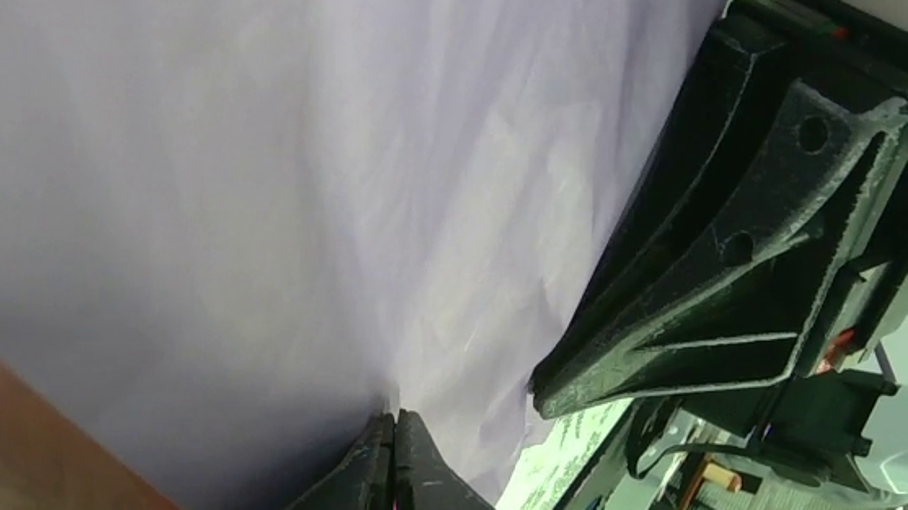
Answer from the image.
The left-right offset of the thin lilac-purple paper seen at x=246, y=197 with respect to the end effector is 0.019 m to the left.
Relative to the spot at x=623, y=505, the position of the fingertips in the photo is higher.
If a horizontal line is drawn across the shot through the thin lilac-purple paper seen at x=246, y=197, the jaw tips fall below it.
